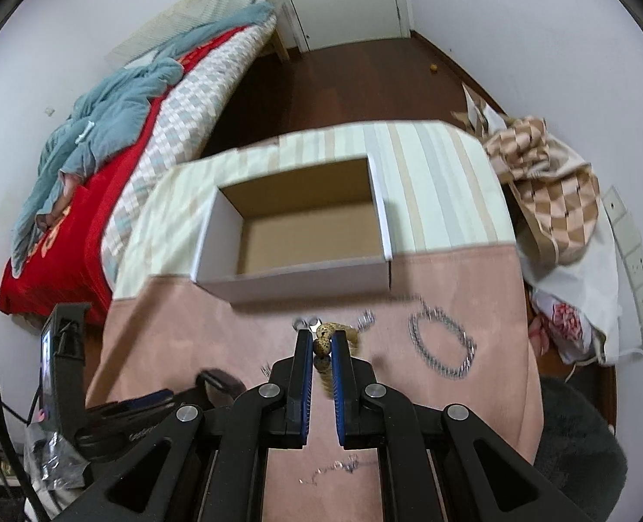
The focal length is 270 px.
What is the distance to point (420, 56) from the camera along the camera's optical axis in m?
1.328

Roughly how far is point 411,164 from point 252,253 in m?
0.232

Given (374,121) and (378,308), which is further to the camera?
(374,121)

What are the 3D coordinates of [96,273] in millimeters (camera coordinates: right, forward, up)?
(-427, 374, -20)

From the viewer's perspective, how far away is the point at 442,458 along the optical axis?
0.049m

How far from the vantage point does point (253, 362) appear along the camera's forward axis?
25.5cm

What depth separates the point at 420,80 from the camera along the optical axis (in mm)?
1172

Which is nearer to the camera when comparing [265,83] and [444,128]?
[444,128]

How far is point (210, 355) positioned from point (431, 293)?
0.803 feet

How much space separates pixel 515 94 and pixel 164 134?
122.8 centimetres

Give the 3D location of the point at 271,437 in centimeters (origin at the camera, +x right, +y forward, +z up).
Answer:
(-1.4, 6.0, -4.8)

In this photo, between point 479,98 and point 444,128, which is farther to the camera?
point 479,98

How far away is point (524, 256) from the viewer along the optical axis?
557 mm

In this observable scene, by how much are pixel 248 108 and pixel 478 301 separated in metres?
1.627

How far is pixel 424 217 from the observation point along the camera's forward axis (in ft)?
0.925

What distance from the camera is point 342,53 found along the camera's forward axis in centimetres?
155.1

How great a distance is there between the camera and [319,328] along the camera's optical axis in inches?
5.26
